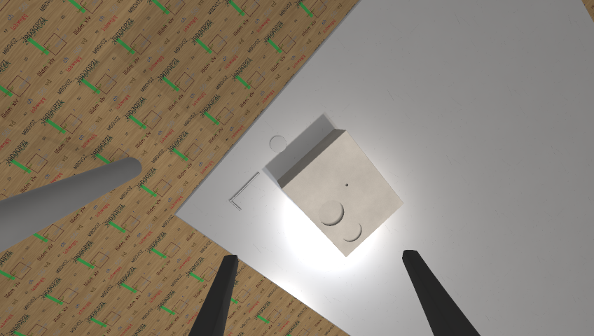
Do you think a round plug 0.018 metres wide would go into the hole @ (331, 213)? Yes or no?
yes
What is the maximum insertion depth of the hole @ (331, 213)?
about 0.005 metres
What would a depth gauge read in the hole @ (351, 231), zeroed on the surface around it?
about 0.003 metres
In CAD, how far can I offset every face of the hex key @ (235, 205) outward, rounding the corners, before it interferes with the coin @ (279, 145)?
about 0.038 metres
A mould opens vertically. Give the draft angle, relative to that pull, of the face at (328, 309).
about 90 deg
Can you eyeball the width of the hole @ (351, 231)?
about 0.033 metres
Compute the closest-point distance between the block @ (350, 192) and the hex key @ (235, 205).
about 0.028 metres
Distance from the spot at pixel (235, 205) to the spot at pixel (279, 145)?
about 0.110 metres
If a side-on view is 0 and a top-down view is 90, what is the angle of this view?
about 74 deg
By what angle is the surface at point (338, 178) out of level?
about 0 deg
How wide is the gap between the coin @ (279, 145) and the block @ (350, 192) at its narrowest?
about 0.028 metres
